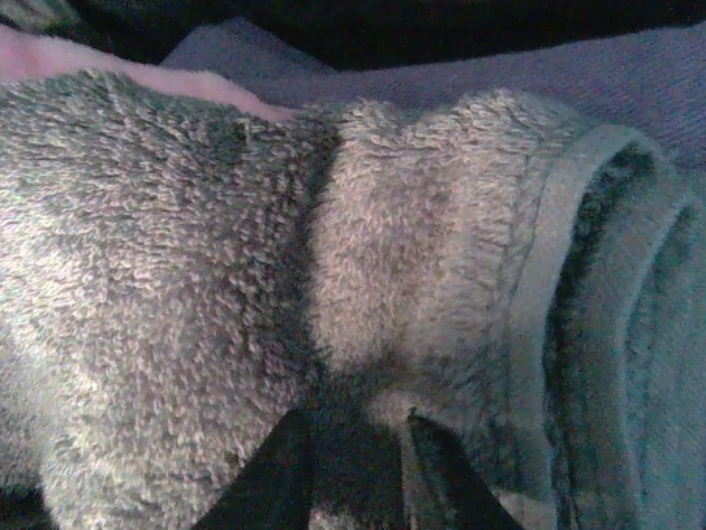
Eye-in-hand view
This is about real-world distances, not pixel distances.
distance from pixel 580,253 to pixel 164,16 is roughly 20.0 centimetres
The distance of pixel 181,311 from pixel 151,347 is about 0.9 centimetres.
Comparing how far pixel 37,522 and pixel 181,311 are from the camera, the farther is pixel 37,522.
Comparing pixel 356,5 with pixel 151,347, the object at greater depth is pixel 356,5.
Looking at pixel 164,16 and pixel 278,272, the camera sits closer to pixel 278,272.
In camera coordinates, pixel 580,253 has a depth of 8.4 centimetres.
Pixel 278,272 and pixel 356,5 are 11.8 centimetres apart.
